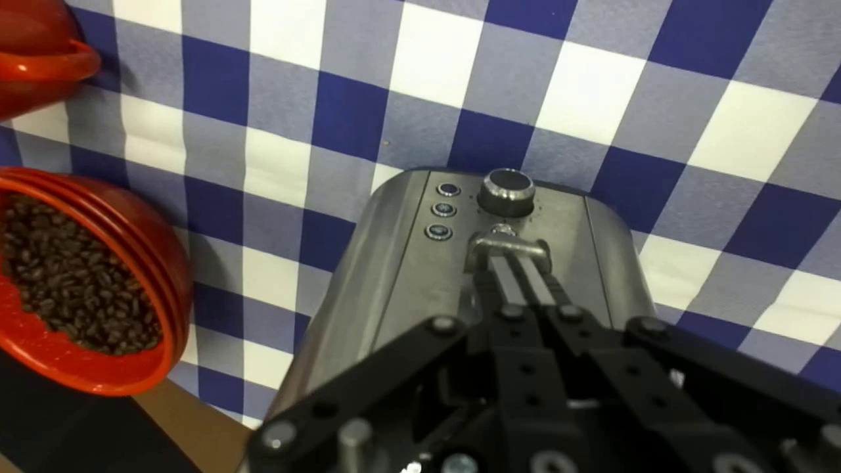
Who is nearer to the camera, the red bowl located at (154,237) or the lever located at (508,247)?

The lever.

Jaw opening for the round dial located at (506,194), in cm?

2.5 cm.

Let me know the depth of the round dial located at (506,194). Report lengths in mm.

219 mm.

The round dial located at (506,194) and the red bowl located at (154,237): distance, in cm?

20.8 cm.

